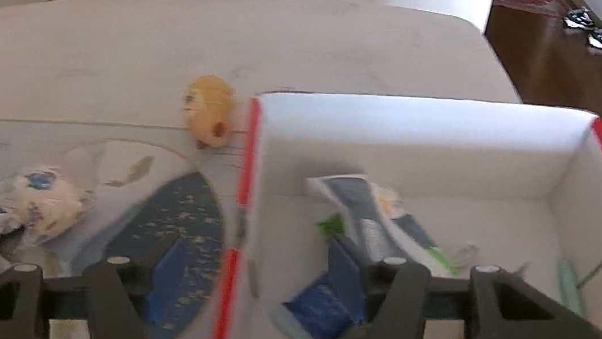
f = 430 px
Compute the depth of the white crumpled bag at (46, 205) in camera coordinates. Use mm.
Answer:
321 mm.
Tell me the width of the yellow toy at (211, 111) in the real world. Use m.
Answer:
0.045 m.
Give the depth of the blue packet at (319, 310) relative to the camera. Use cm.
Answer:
27.7 cm.
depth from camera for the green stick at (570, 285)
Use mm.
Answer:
268 mm.
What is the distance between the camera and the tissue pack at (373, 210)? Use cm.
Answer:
27.9 cm.
